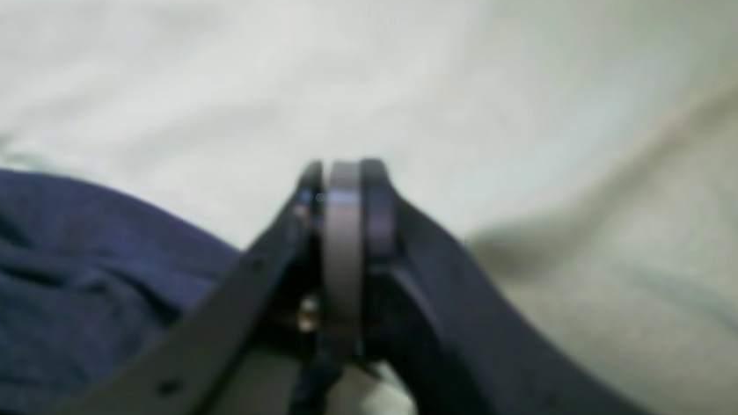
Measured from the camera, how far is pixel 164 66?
9.18 inches

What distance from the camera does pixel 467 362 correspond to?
62 millimetres

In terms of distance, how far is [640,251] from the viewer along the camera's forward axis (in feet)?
0.568

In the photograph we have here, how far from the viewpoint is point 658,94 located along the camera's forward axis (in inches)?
7.48

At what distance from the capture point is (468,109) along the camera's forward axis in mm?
201

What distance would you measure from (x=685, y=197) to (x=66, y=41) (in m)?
0.293

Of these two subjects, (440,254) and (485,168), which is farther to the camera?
(485,168)

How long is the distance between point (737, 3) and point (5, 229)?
0.323m

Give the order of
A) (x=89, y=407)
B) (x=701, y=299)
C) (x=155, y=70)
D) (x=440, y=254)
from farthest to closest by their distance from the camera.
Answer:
(x=155, y=70) > (x=701, y=299) > (x=440, y=254) > (x=89, y=407)

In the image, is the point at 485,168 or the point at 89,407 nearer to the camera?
the point at 89,407

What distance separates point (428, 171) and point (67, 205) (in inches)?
6.30

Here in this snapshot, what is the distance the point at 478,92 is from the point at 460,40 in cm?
2.7

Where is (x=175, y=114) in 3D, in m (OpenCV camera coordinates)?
(-0.090, -0.043, 0.222)

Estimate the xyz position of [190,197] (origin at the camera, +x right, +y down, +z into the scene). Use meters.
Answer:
(-0.078, -0.004, 0.207)

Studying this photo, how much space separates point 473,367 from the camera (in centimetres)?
6.1

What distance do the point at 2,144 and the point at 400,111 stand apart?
19.7cm

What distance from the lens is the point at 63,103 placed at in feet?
0.771

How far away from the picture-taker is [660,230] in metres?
0.174

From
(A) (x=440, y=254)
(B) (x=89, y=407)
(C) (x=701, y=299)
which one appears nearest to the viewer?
(B) (x=89, y=407)

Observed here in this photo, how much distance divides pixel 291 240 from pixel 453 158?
120 mm

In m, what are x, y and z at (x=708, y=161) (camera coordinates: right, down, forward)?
(0.123, -0.017, 0.179)

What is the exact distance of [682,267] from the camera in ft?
0.555

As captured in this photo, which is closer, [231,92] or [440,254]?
[440,254]
